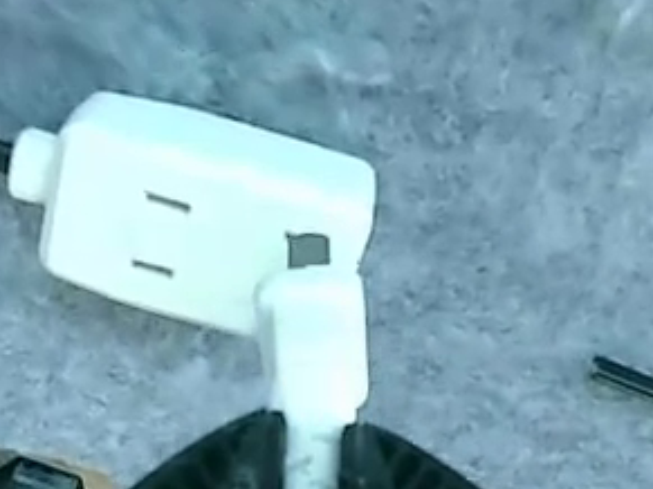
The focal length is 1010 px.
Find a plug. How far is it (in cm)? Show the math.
Location: (176, 207)
Endpoints: (9, 162), (358, 265)
Size in pixels = √((358 - 9)² + (265 - 162)²) = 364 px
Real size ≈ 5.8 cm
Depth = focal length · real size / size in pixels = 1010 · 5.8 / 364 = 16.1 cm
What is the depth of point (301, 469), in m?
0.128
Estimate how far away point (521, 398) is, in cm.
19.7
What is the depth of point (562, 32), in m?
0.163
